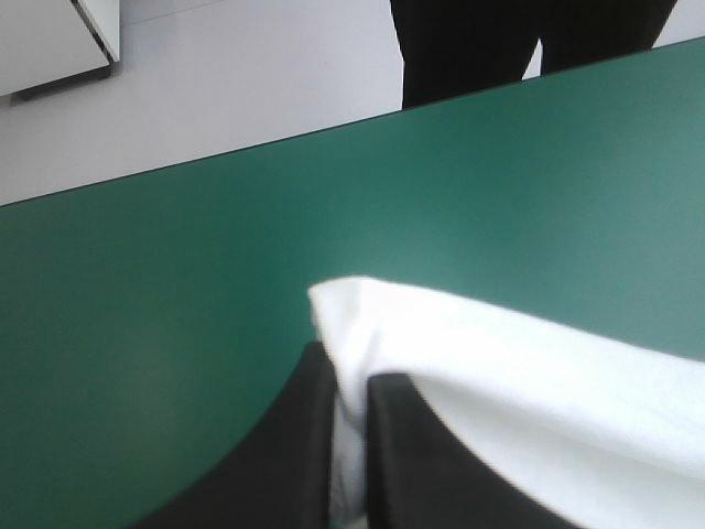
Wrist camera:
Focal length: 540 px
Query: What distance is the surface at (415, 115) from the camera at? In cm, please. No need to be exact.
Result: 37 centimeters
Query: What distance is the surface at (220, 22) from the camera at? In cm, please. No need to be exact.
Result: 196 centimeters
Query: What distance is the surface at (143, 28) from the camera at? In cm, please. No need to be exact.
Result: 203 centimeters
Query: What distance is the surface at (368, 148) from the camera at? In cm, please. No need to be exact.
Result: 35 centimeters
